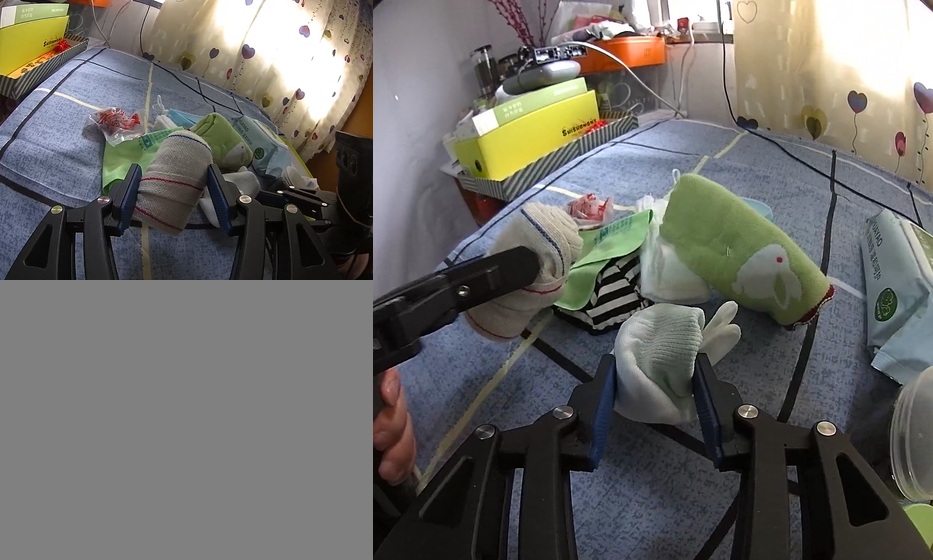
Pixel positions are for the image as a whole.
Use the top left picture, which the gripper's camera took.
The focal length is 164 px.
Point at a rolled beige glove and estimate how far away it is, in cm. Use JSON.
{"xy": [176, 179], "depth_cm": 10.0}
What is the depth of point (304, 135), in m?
0.828
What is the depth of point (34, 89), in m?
0.191
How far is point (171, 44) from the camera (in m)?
0.532
